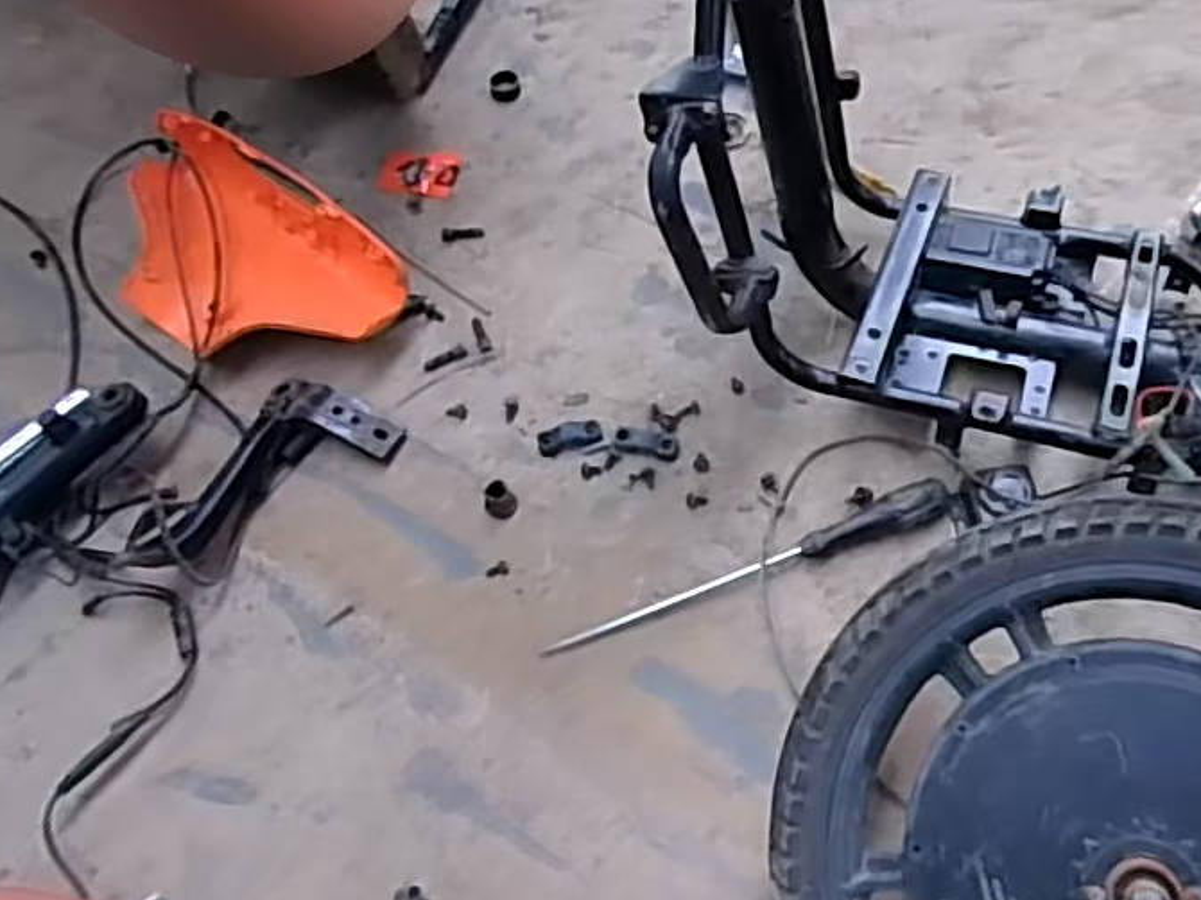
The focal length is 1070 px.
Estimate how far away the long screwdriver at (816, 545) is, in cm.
76.3
